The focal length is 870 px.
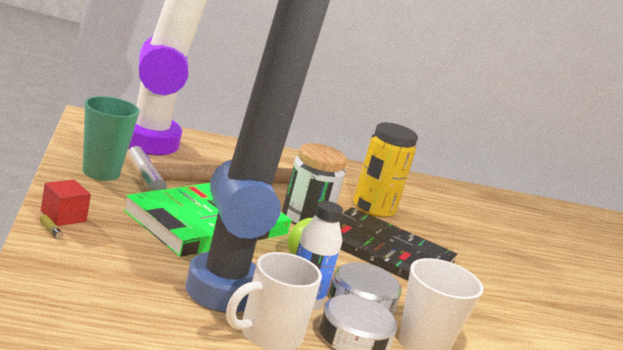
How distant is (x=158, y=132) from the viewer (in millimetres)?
1326

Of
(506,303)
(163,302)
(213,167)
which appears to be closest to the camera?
(163,302)

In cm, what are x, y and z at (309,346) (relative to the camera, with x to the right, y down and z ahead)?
(-0.3, 19.0, 95.7)

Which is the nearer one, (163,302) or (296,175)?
(163,302)

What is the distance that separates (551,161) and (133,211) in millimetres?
935

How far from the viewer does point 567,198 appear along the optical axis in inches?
69.79

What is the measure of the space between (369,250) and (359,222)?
3.29 inches

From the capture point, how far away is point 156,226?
1098mm

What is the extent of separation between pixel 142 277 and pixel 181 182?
286 millimetres

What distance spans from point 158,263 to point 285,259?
0.561ft

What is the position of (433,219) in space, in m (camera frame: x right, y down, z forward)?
(0.193, 0.071, 1.373)

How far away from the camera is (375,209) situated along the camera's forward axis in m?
1.318

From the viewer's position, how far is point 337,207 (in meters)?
1.003

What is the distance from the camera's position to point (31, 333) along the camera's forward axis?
2.812 feet

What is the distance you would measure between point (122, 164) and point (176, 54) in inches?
7.29

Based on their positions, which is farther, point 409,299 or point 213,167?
point 213,167

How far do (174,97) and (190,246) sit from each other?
0.337 m

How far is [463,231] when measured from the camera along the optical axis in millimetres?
1360

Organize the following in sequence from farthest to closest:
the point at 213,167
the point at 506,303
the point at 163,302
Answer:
the point at 213,167 > the point at 506,303 > the point at 163,302

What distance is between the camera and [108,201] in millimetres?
1155

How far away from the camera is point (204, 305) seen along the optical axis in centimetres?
97.3

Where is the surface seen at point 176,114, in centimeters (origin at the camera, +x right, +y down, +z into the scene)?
(-25.0, -11.3, 161.0)
